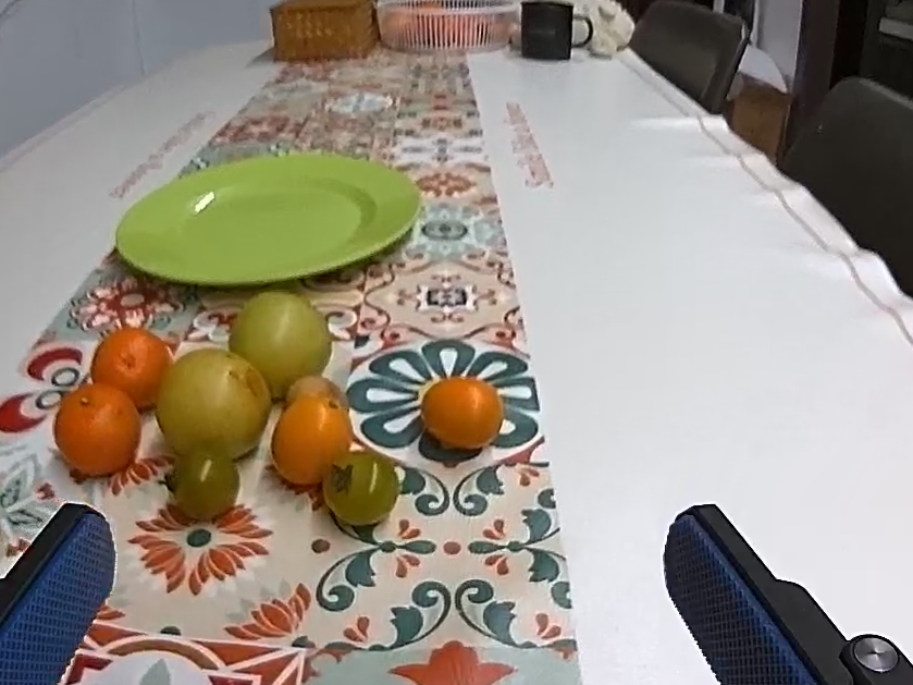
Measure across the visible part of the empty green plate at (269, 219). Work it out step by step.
True size ≈ 21.9 cm
Edges: (114, 244), (422, 194)
Size in pixels = √((422 - 114)² + (244 - 194)²) = 312 px
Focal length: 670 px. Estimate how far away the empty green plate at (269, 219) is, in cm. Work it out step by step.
Depth = focal length × true size / size in pixels = 670 × 21.9 / 312 = 47.0 cm
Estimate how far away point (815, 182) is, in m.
0.533
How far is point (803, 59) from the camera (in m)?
1.642
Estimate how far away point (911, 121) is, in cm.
43.3
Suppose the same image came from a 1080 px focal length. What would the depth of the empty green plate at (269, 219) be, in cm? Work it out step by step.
Depth = focal length × true size / size in pixels = 1080 × 21.9 / 312 = 75.8 cm
